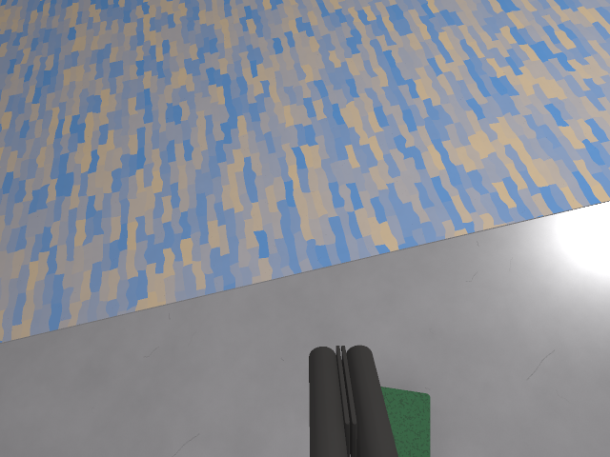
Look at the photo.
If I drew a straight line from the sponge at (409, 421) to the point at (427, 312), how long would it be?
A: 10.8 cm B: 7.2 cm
A: 10.8 cm
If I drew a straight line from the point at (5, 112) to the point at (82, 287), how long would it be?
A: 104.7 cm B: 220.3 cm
A: 104.7 cm
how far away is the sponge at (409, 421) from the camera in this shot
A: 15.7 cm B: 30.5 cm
B: 30.5 cm
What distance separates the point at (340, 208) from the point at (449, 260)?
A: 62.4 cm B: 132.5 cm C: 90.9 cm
C: 90.9 cm
